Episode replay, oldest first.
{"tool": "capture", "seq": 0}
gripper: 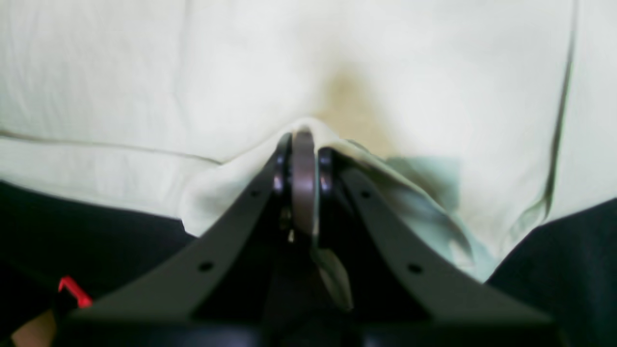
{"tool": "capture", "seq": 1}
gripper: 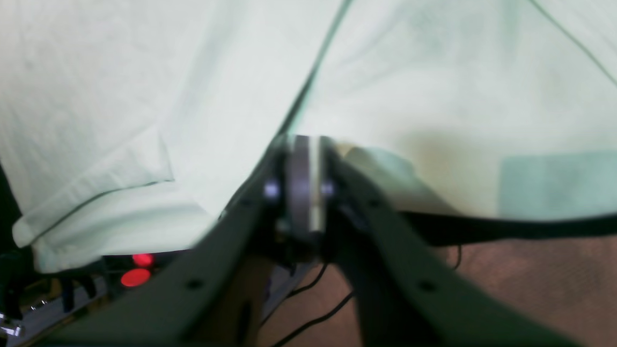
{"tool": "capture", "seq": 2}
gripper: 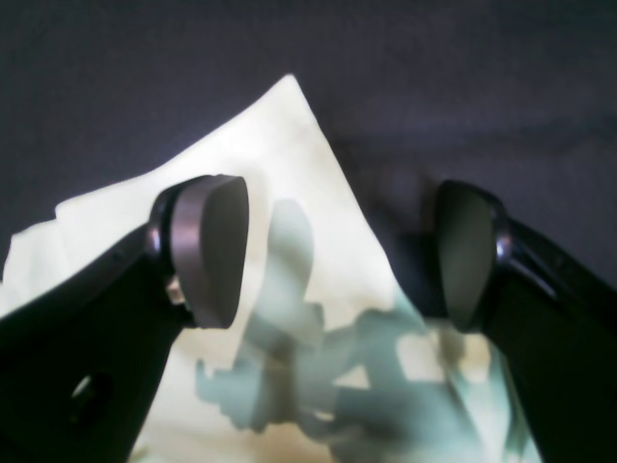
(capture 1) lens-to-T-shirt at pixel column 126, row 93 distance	9 inches
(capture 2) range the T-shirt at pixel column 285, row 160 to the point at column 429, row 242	3 inches
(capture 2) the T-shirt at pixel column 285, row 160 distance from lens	6 inches
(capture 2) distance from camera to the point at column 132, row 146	7 inches
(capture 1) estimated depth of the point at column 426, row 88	5 inches
